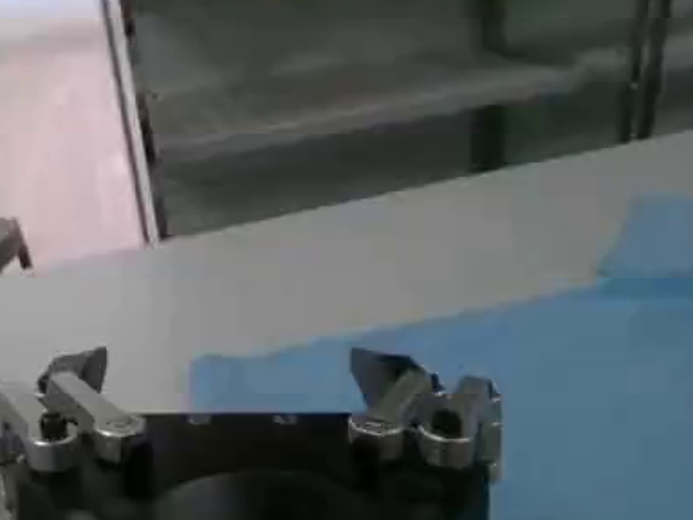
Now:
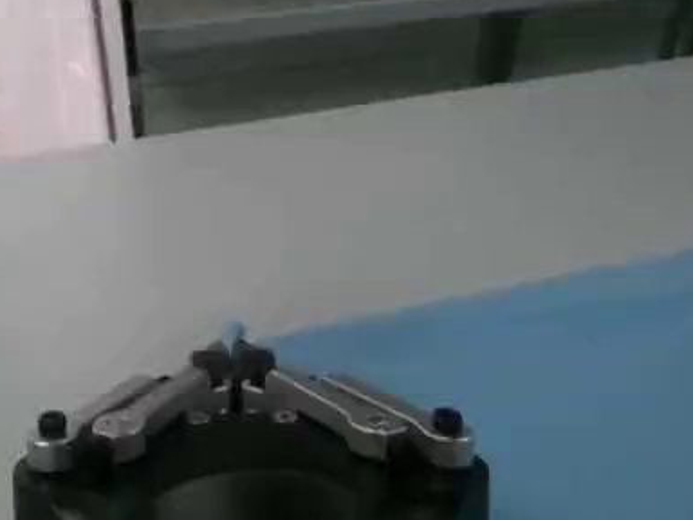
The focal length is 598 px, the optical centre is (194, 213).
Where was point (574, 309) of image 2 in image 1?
[407, 340]
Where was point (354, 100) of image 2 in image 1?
[361, 188]
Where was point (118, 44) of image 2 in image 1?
[142, 162]
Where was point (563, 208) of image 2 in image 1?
[426, 277]
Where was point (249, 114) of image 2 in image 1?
[266, 207]
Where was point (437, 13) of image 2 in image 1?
[414, 114]
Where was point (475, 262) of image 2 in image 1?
[355, 315]
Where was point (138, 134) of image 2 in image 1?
[163, 235]
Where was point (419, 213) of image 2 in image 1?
[328, 286]
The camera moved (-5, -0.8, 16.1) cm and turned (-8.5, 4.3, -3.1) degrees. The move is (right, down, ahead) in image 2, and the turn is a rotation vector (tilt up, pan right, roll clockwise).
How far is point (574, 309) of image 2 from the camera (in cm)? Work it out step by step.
Same point in image 1: (407, 340)
Lens distortion: small
Corrected for the turn = (407, 340) rotated by (8.5, -4.3, 3.1) degrees = (349, 257)
Disparity in x = 349 - 574 = -225 px
Pixels from centre = 349 - 194 = 155 px
Depth = (focal length × move right - pixels from centre × move ahead) / disparity = (598 × (-5) - 155 × 16.1) / (-225) = (-2990 - 2495.5) / (-225) = -5485.5 / (-225) = 24.4 cm
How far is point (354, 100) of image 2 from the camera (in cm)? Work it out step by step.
Same point in image 1: (361, 188)
Lens distortion: small
Corrected for the turn = (361, 188) rotated by (8.5, -4.3, 3.1) degrees = (319, 107)
Disparity in x = 319 - 354 = -35 px
Pixels from centre = 319 - 194 = 125 px
Depth = (focal length × move right - pixels from centre × move ahead) / disparity = (598 × (-5) - 125 × 16.1) / (-35) = (-2990 - 2012.5) / (-35) = -5002.5 / (-35) = 142.9 cm
